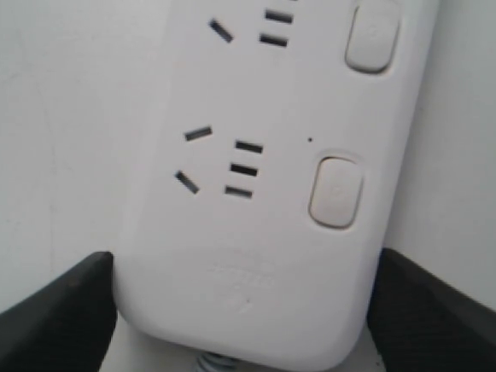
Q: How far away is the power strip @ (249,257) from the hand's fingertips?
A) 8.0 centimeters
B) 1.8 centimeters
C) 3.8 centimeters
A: B
